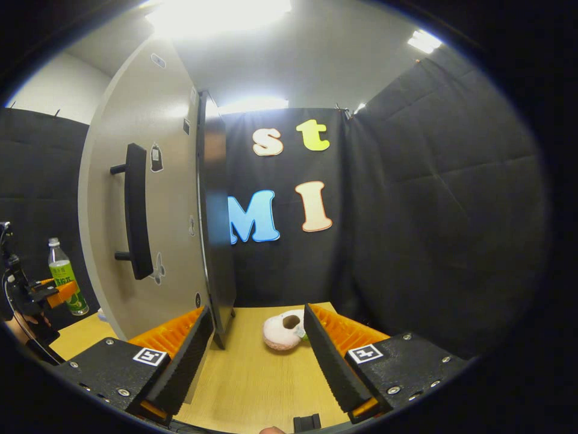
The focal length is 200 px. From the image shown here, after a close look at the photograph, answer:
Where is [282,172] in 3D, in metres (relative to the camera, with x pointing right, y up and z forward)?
(-0.030, 0.287, 1.067)

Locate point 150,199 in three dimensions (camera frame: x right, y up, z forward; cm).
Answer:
(-18.7, 2.9, 21.3)

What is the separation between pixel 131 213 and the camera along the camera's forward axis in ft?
0.424

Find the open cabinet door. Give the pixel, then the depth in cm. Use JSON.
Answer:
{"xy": [153, 199], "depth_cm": 22.2}

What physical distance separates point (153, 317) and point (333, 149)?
1.233m

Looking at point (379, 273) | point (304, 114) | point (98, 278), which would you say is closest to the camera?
point (98, 278)

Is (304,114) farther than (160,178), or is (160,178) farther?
(304,114)

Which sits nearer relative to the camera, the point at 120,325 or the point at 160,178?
the point at 120,325

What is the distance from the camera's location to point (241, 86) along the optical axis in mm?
1974

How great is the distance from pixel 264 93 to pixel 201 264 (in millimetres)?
2818

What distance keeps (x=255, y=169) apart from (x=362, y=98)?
252.4cm

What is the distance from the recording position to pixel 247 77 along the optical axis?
1.780 metres

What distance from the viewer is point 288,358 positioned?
0.429 meters

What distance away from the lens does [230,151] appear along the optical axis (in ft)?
3.468

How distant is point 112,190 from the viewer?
0.127m

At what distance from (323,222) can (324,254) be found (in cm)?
19.5

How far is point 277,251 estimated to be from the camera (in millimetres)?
1002

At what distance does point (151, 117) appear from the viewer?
19.4cm
